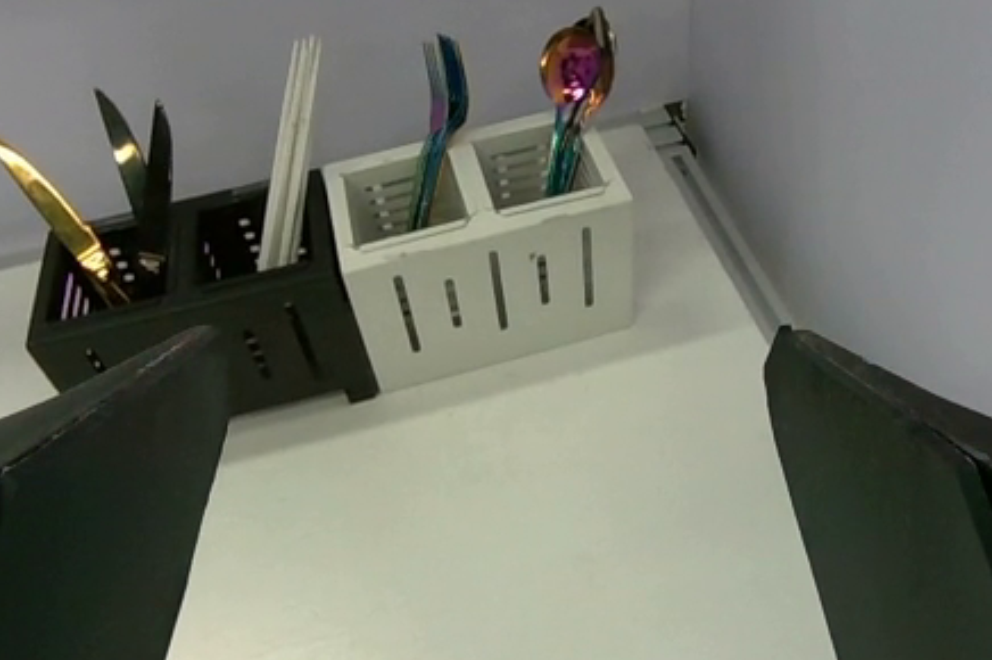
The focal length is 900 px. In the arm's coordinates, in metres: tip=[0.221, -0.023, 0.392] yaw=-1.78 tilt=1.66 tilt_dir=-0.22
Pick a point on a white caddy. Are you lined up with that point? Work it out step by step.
White caddy: pixel (490, 260)
Spot straight below the gripper: below the picture
Gap right in the picture ≈ -0.034 m
Gap up in the picture ≈ 0.297 m
Picture right, in the arm's axes = (cos(yaw), sin(yaw)) = (cos(-1.78), sin(-1.78)) = (-0.208, -0.978)
Picture up, in the arm's axes = (-sin(yaw), cos(yaw)) = (0.978, -0.208)
Move = gap right × picture right + gap up × picture up = -0.034 × (-0.208, -0.978) + 0.297 × (0.978, -0.208) = (0.298, -0.029) m
Goal = tip + move = (0.221, -0.023) + (0.298, -0.029) = (0.519, -0.052) m
Distance to move = √(0.298² + (-0.029)²) = 0.299 m
Lined up (within 0.02 m)? 0.299 ≥ 0.02, so no
